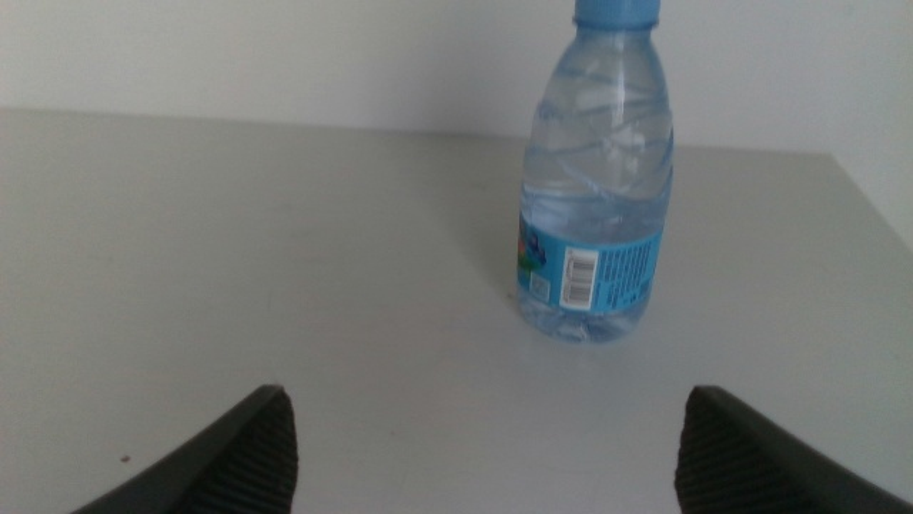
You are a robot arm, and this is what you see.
fingers-to-bottle at [597, 186] vertical offset, tool frame (mm; count up as positive)	7
fingertips to the bottle at [597, 186] along approach axis (mm)	167
the bottle at [597, 186] horizontal side vs hand	right
